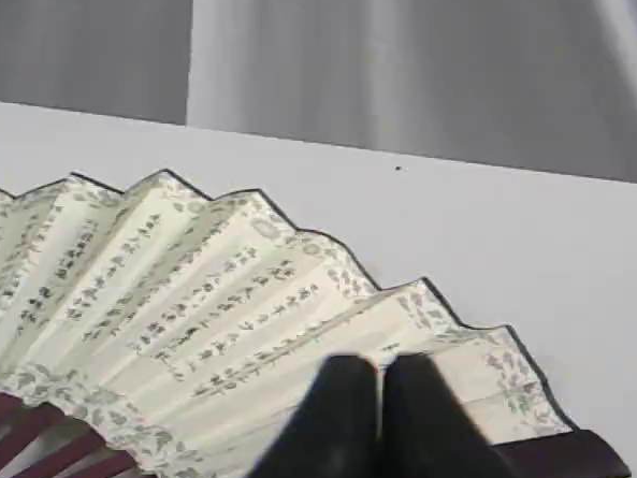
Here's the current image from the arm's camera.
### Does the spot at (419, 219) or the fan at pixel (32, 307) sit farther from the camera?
The spot at (419, 219).

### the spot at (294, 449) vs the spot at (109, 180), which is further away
The spot at (109, 180).

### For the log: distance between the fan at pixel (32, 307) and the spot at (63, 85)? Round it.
107 cm.

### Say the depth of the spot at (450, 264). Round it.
57 cm.

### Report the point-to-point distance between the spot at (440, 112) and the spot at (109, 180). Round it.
90 cm.

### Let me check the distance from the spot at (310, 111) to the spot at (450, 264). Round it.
91 cm.

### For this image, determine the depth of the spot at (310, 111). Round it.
145 cm.

